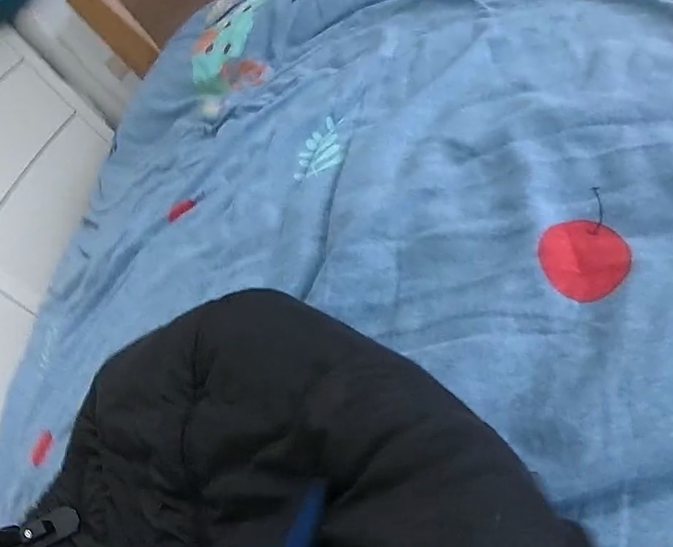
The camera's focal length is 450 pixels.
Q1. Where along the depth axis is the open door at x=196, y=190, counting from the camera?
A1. Not in view

